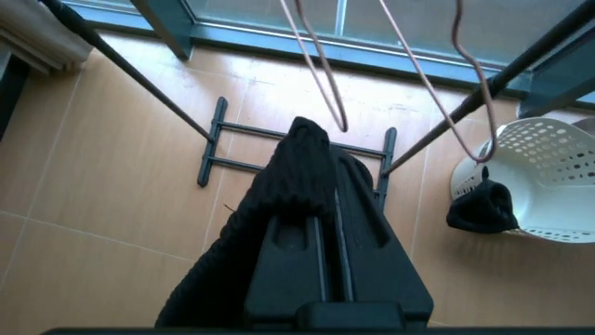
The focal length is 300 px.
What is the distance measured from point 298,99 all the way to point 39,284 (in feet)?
4.53

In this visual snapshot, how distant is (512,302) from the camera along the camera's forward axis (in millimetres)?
1139

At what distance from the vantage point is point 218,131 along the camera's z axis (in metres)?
1.33

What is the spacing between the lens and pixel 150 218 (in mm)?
1299

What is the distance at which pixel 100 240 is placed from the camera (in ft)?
4.26

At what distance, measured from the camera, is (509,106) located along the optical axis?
4.136ft

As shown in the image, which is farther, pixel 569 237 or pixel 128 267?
pixel 128 267

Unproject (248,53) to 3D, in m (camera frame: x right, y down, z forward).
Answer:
(-0.217, -0.529, 1.384)

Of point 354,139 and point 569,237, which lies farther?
point 354,139

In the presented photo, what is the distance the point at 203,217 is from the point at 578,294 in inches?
58.74

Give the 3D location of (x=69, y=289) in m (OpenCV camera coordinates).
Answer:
(-0.971, 0.521, 1.276)

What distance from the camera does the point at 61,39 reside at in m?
1.28

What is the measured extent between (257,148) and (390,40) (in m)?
0.72

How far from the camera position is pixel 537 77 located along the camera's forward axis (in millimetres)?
1169

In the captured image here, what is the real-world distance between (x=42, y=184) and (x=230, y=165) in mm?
880

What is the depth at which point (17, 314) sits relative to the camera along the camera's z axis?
1.27m

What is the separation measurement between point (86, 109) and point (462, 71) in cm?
168.2

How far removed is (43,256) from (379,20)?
1.72 m

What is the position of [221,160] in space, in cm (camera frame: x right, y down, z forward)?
(-31.9, -3.3, 129.7)

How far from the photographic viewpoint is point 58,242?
51.68 inches
